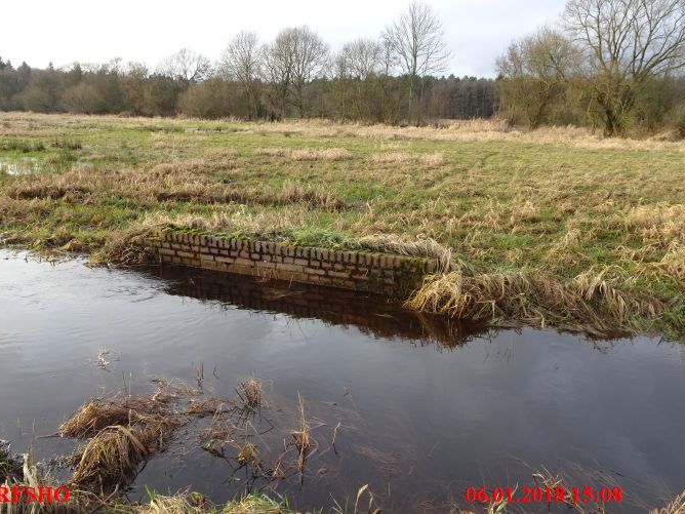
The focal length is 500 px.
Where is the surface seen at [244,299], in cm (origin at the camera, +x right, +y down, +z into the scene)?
(-128, 55, 655)

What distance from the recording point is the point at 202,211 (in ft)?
32.5

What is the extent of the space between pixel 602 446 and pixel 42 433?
416cm

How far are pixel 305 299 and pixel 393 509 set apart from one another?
3.73 meters

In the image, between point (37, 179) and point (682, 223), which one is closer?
point (682, 223)

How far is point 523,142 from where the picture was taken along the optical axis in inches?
1029

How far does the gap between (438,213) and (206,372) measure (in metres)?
6.20

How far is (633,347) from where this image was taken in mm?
5372

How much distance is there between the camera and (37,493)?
9.12 feet

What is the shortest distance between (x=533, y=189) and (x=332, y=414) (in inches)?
388

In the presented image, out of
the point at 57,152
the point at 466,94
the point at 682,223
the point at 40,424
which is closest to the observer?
the point at 40,424

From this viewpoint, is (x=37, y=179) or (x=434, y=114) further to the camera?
(x=434, y=114)

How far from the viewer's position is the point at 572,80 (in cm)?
3250

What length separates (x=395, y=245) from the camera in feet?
22.1

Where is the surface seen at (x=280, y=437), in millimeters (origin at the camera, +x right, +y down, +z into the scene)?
(-460, 1340, 3718)

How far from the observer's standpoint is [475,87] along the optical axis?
70.3m

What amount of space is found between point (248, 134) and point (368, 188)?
16935 mm

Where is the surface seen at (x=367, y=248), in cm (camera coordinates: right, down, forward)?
(34, -11, 680)

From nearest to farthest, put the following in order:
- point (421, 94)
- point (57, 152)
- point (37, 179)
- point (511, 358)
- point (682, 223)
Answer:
point (511, 358), point (682, 223), point (37, 179), point (57, 152), point (421, 94)

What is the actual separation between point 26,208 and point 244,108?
44209mm

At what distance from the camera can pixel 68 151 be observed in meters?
17.7

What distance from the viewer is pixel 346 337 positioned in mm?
5551

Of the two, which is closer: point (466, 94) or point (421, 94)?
point (421, 94)
